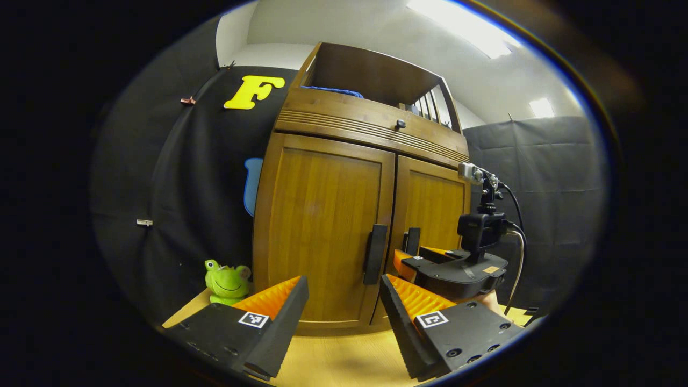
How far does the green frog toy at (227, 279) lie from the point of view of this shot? 0.336 meters.
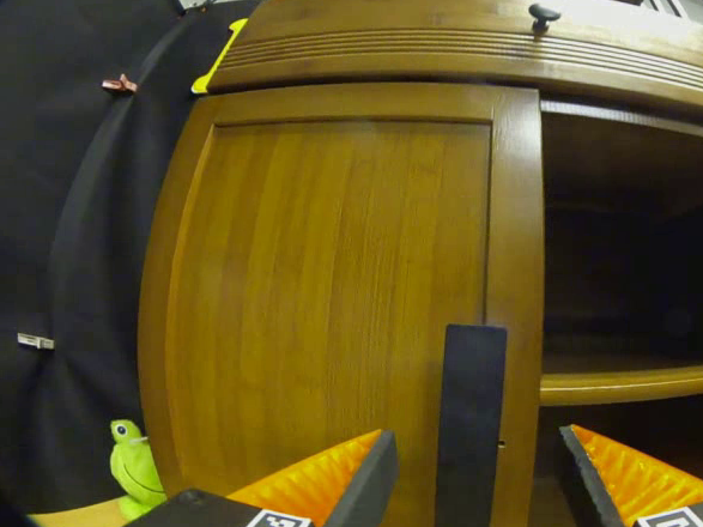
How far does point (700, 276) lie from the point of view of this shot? 0.348 meters.
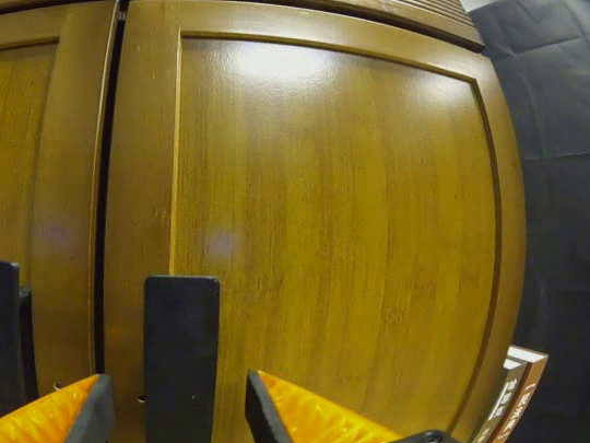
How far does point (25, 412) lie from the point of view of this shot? 0.080 meters.
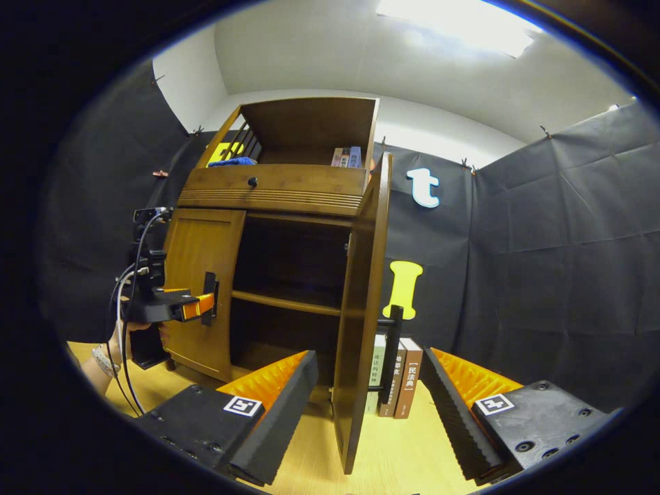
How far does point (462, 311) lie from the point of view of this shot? 0.907 meters.
